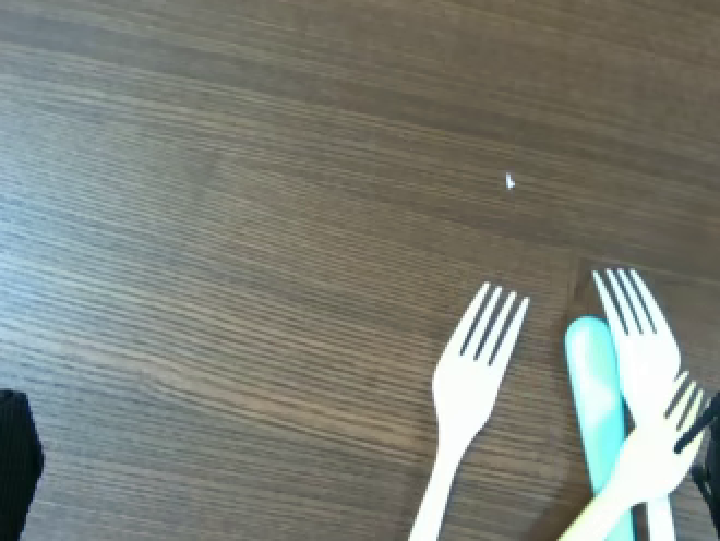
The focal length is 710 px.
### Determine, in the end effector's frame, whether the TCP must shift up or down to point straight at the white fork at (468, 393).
down

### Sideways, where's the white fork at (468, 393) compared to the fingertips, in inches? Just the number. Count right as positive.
1.5

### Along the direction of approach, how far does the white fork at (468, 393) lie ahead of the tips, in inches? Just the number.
5.8

